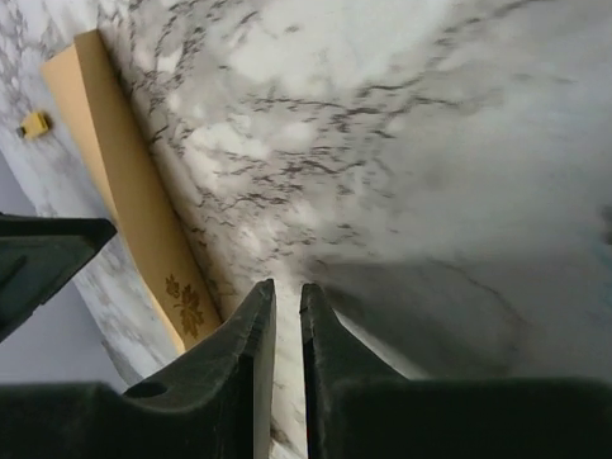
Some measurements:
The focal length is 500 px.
**dist point (x=511, y=273) to point (x=113, y=334)?
A. 27.4 cm B. 41.1 cm C. 18.3 cm D. 61.6 cm**
D

**dist point (x=243, y=41) to point (x=342, y=398)?
A. 16.7 cm B. 10.4 cm**
B

**dist point (x=567, y=145) to point (x=242, y=67)?
A. 8.3 cm B. 14.4 cm C. 24.9 cm D. 4.8 cm**
A

**distance from camera to point (x=342, y=398)?
A. 2.0 cm B. 3.9 cm**
B

